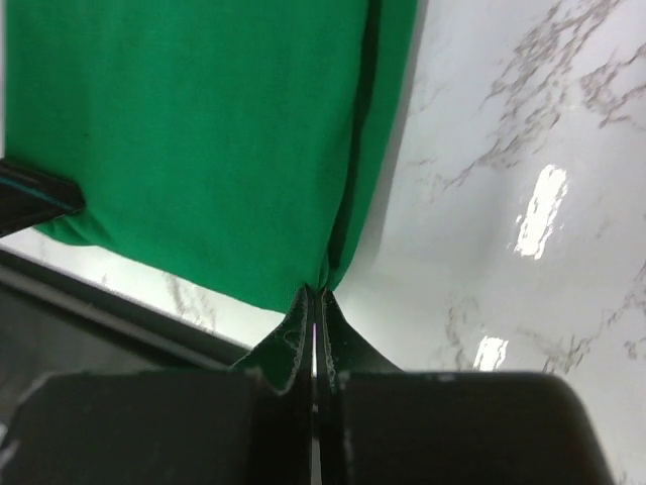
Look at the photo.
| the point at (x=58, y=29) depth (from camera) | 185 mm. |
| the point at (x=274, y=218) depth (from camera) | 162 mm. |
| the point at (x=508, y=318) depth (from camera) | 146 mm. |
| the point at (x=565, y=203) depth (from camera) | 131 mm. |
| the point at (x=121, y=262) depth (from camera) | 215 mm. |
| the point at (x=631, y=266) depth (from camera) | 128 mm. |
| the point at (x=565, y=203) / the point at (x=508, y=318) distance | 46 mm. |
